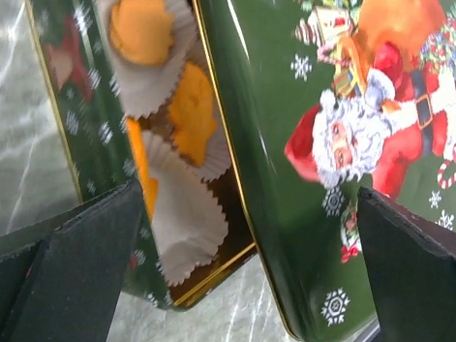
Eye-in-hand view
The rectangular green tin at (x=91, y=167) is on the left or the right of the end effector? left
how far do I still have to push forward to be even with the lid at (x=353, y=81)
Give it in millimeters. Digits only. 36
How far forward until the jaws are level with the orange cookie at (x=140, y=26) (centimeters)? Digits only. 9
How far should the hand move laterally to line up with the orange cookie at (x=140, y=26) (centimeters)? left: 6
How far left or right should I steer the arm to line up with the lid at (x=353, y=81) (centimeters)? right: 4
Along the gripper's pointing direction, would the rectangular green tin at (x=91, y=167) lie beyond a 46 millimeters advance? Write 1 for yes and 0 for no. 0
